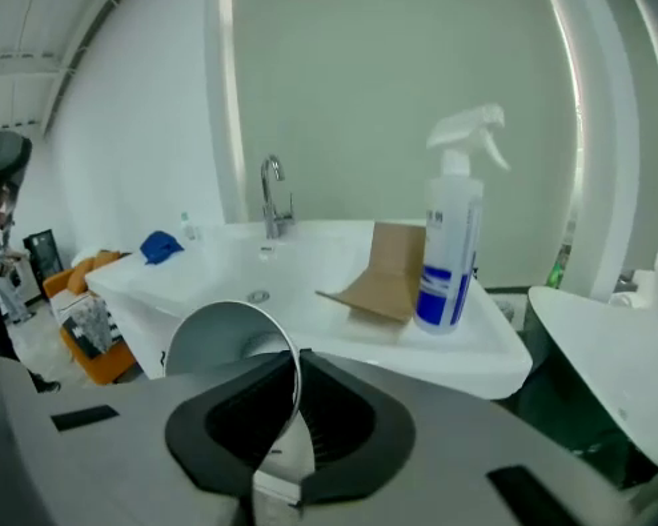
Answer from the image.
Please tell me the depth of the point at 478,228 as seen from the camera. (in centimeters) 19.1 centimeters.
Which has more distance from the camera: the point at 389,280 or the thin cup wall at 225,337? The point at 389,280.
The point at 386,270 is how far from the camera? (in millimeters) 415 millimeters.
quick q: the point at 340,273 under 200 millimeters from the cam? No.
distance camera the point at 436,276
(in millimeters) 227 millimeters.
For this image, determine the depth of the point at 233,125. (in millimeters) 727 millimeters.
